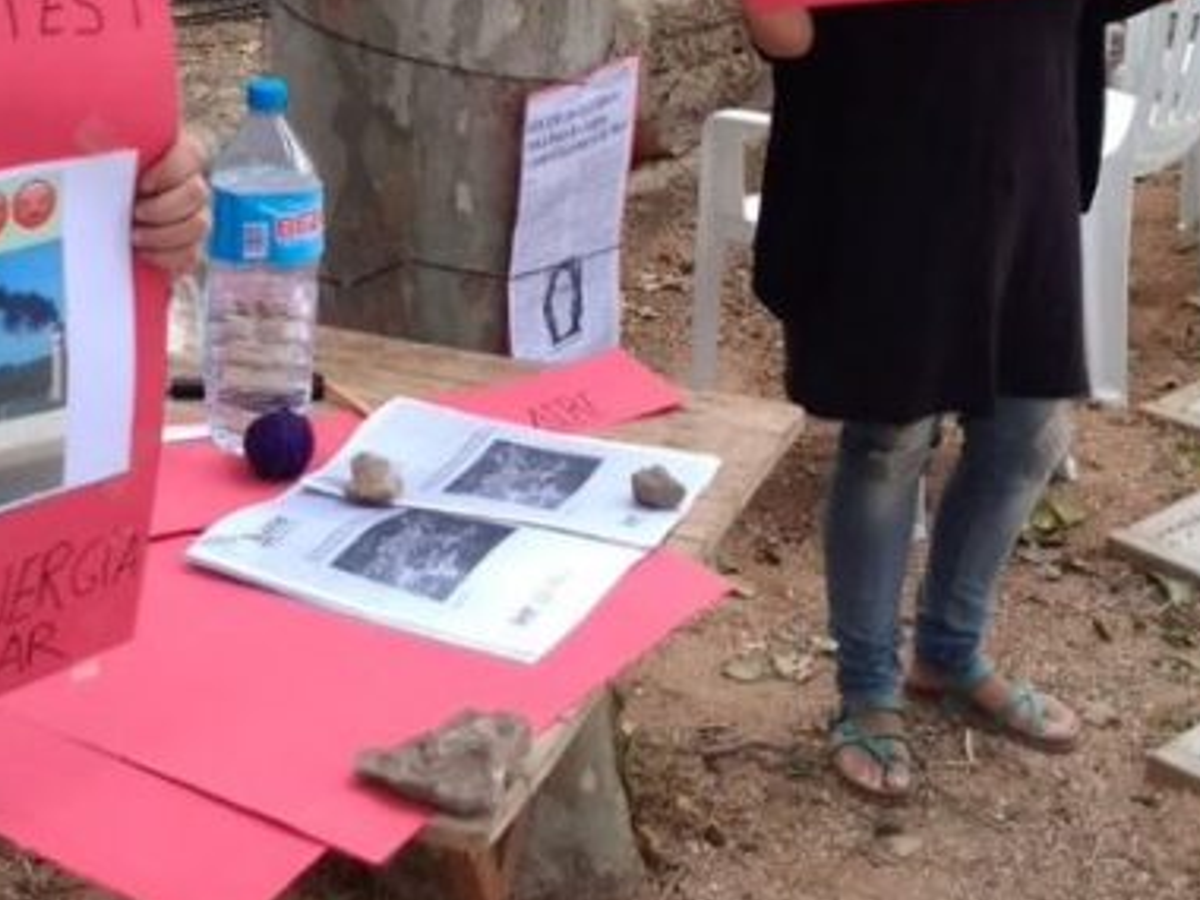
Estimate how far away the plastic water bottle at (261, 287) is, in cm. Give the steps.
Opposite edges: (268, 75), (242, 449)
Actual span ~ 38.3 cm
Span in pixels = sqrt((268 - 242)**2 + (449 - 75)**2) = 375 px
Focal length ~ 2310 px
Distance = focal length * actual span / span in pixels = 2310 * 38.3 / 375 = 235.9 cm
